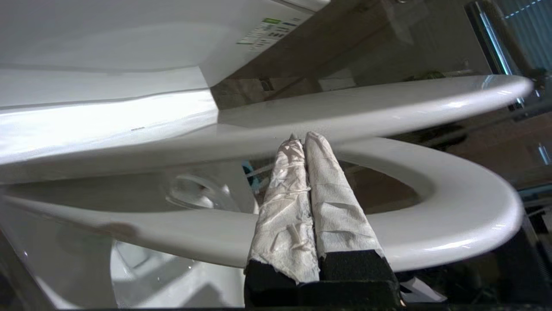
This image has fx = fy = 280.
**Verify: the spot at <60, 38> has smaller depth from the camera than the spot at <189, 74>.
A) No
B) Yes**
B

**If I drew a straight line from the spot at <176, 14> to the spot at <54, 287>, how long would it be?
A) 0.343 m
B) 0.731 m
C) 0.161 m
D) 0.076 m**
A

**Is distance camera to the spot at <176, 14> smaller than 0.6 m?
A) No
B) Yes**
B

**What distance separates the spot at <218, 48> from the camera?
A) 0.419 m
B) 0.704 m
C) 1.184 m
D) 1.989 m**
A

